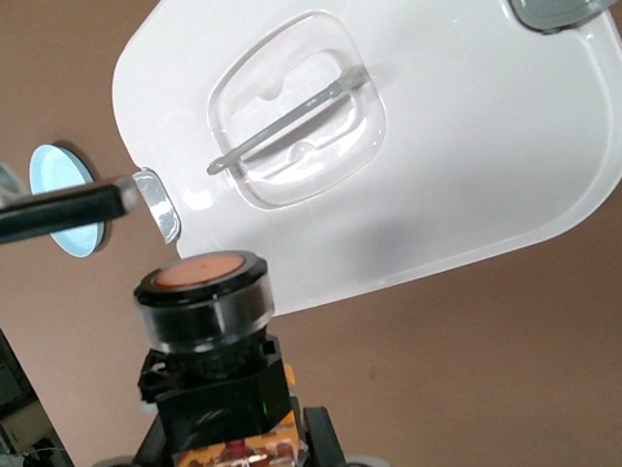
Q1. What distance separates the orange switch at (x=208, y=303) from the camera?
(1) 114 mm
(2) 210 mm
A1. 1

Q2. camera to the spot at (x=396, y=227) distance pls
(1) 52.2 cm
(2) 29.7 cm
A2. 2

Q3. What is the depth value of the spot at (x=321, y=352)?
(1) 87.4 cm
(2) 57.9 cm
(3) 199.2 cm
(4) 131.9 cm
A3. 2

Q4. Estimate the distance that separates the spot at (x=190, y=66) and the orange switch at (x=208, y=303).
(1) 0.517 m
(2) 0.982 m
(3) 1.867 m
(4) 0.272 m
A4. 4

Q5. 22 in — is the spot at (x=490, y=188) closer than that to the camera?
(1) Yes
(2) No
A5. 1

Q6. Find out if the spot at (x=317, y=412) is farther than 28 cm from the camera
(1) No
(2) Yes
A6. 1

